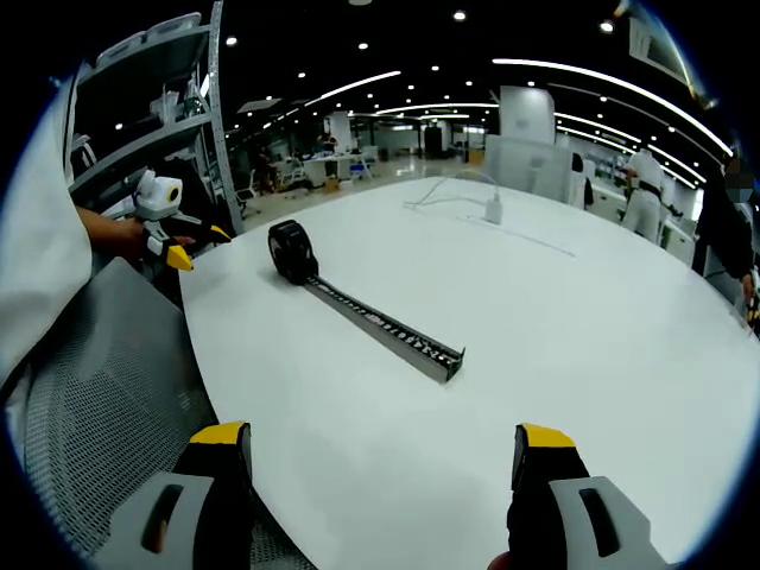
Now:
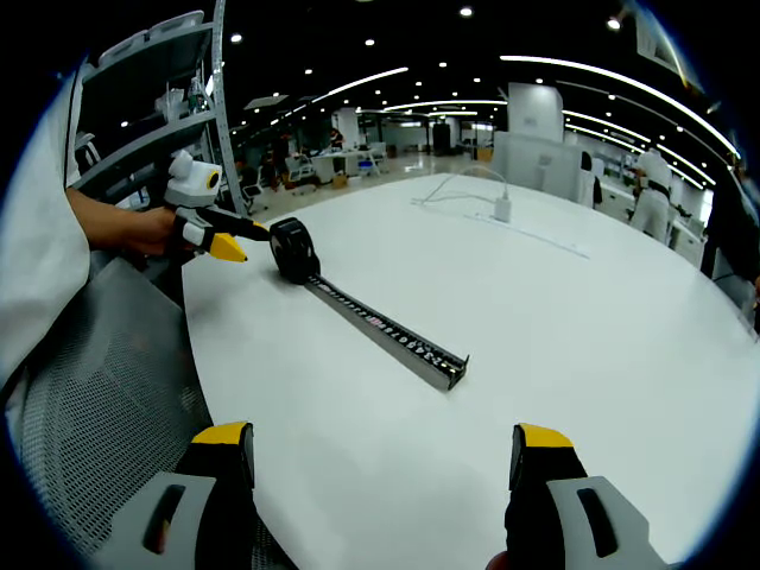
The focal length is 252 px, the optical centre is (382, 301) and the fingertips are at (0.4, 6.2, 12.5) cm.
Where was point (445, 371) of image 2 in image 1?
[443, 363]
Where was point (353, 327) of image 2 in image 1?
[352, 324]
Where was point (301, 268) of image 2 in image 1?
[299, 270]
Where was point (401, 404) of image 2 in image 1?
[401, 396]
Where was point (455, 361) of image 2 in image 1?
[451, 354]
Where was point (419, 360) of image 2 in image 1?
[418, 354]
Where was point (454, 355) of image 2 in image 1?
[450, 348]
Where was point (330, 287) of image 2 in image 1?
[329, 288]
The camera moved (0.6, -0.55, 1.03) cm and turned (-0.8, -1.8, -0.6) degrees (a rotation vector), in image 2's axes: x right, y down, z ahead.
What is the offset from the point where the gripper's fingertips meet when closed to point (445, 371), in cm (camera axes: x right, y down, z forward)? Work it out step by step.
Match in image 1: (443, 363)
Lens distortion: small
With the camera's turn undone = (443, 363) rotated by (0.8, 1.8, 0.6) degrees = (451, 360)
Shift in y = 360 - 371 = -11 px
Pixels from centre = 360 - 301 = 59 px
Depth = (focal length × move down - pixels from centre × move ahead) / shift = (252 × (-0.55) - 59 × 1.03) / (-11) = (-138.6 - 60.77) / (-11) = -199.37 / (-11) = 18.1 cm
Right of the camera ≈ 4.8 cm
Down from the camera ≈ 5.3 cm
Offset = (right, down, depth) - fingertips = (4.8, 5.3, 18.1) - (0.4, 6.2, 12.5) = (4.4, -0.9, 5.6) cm
If I closed now, would that point be between the fingertips? no
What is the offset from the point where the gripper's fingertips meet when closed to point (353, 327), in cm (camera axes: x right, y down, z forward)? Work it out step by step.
Match in image 1: (352, 324)
Lens distortion: small
With the camera's turn undone = (352, 324) rotated by (0.8, 1.8, 0.6) degrees = (360, 320)
Shift in x = 360 - 353 = 7 px, too small to triangulate
Estimated depth ≈ 24.8 cm
Right of the camera = (x - centre x) × depth / focal length = (353 - 382) × 24.8 / 252 = -2.9 cm
Down from the camera = (y - centre y) × depth / focal length = (327 - 301) × 24.8 / 252 = 2.6 cm
Offset = (right, down, depth) - fingertips = (-2.9, 2.6, 24.8) - (0.4, 6.2, 12.5) = (-3.3, -3.6, 12.3) cm
If I closed now, would that point be between the fingertips? no
